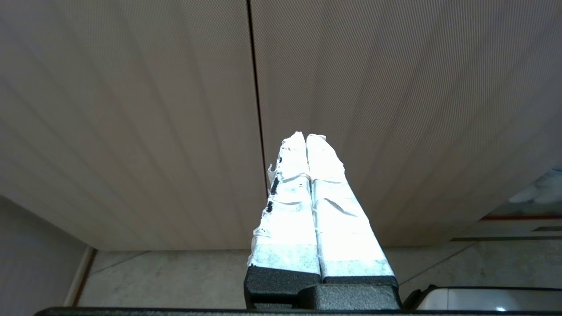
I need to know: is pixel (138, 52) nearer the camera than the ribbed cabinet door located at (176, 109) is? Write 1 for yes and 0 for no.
1

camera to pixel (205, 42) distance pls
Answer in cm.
22.7 cm

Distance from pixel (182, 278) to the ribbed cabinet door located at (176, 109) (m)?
0.548 m

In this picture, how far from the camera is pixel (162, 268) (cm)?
71.0 cm

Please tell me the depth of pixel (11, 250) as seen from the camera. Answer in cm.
51.3 cm

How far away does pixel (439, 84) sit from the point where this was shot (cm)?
26.7 cm

